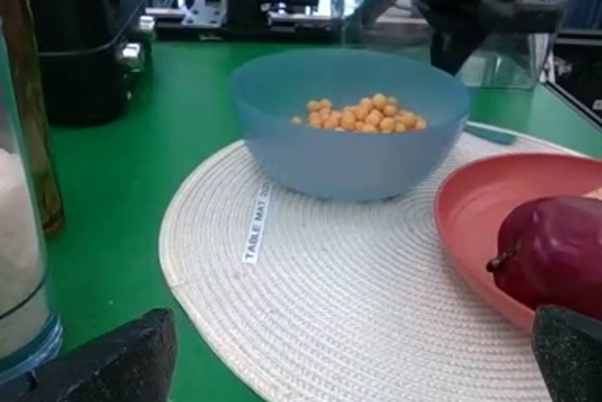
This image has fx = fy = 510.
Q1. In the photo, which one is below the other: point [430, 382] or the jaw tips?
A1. Point [430, 382].

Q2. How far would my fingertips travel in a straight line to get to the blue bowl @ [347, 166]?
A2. About 209 mm.

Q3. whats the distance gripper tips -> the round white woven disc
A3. About 159 mm.

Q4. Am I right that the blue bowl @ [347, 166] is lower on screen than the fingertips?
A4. No.

